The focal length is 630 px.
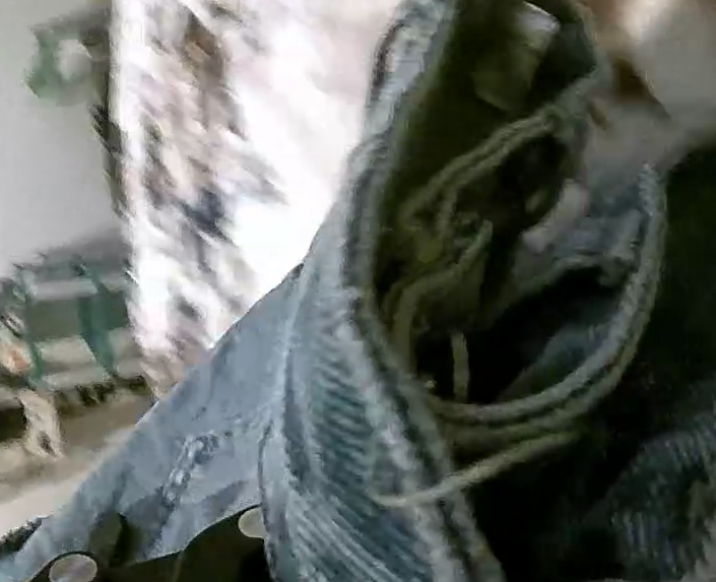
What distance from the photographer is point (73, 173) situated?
71.08 inches

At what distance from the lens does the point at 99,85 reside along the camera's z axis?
1.525 m

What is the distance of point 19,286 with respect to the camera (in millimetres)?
1531

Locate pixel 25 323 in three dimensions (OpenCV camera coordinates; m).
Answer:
(-0.911, 0.102, 1.538)

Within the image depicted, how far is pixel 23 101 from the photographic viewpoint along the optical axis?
169.9cm

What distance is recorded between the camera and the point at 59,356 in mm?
1603

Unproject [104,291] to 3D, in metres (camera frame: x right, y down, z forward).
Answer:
(-0.723, 0.009, 1.675)

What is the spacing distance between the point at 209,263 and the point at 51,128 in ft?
4.698

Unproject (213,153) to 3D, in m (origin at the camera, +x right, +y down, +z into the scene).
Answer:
(-0.149, -0.137, 0.616)

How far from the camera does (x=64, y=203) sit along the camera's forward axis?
180.4 cm

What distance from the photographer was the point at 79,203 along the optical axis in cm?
182.6

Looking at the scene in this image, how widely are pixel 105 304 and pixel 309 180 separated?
55.02 inches

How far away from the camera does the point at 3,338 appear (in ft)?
4.963

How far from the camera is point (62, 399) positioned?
1632 millimetres
